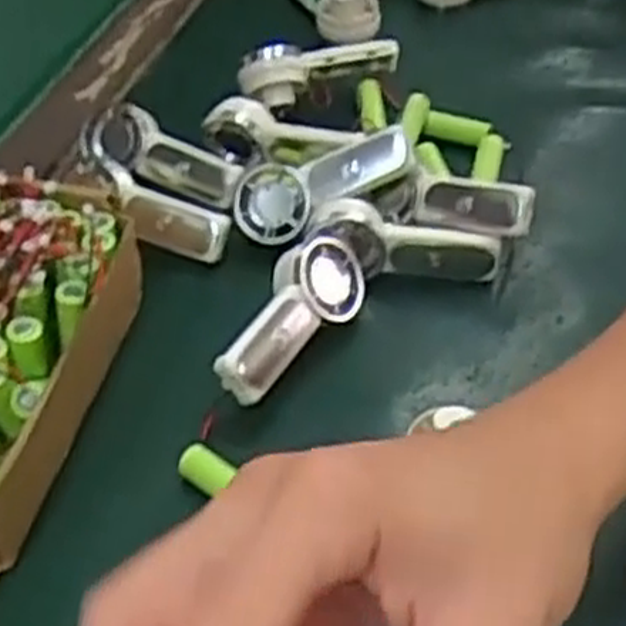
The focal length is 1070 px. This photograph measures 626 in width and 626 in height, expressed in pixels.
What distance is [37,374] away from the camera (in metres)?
0.440

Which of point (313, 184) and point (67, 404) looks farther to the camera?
point (313, 184)

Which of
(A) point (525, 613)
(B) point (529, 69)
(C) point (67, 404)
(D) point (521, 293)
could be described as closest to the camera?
(A) point (525, 613)

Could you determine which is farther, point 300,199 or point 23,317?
point 300,199

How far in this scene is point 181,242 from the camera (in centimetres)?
53.8

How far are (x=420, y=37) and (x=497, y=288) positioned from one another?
0.689ft

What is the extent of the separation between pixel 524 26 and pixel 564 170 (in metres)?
0.144

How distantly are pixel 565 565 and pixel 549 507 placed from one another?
0.62 inches

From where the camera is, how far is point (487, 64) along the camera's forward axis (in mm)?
645

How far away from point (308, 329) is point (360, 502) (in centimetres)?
25.1

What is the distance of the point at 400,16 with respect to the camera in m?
0.685

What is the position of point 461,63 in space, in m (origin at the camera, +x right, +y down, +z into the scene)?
(0.088, -0.148, 0.635)

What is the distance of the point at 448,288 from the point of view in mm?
526

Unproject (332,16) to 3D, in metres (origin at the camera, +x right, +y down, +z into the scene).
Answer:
(0.012, -0.187, 0.678)

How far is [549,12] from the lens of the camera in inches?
27.33

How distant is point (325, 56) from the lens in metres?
0.615

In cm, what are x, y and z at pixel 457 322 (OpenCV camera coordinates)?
(7.0, 0.5, 52.0)

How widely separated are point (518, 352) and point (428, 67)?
20.9cm

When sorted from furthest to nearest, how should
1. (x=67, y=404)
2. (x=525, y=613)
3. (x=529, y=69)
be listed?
(x=529, y=69)
(x=67, y=404)
(x=525, y=613)

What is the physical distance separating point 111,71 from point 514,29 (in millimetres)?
255

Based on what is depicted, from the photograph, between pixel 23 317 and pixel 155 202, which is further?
pixel 155 202

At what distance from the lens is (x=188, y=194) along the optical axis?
580 mm

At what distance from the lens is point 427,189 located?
0.528m
